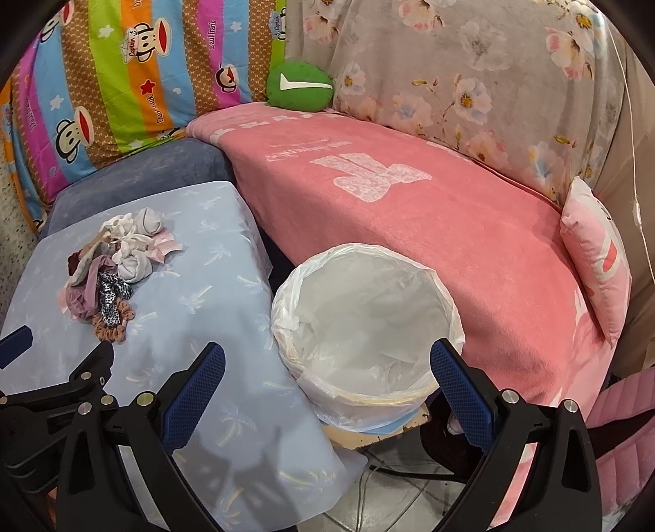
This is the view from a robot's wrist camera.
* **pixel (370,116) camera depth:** 1.014 meters
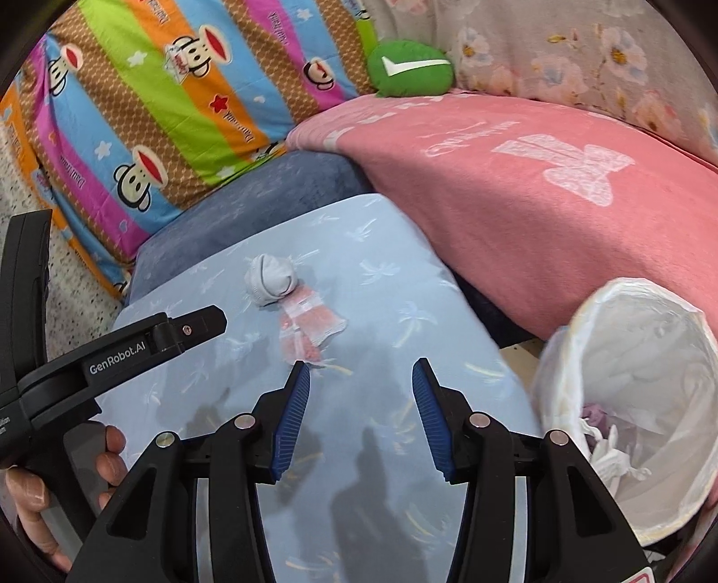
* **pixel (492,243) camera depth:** 0.388 meters
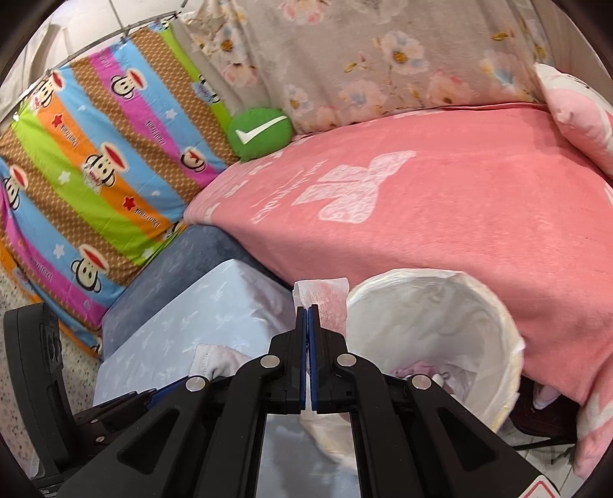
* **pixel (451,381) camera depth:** 0.315 meters
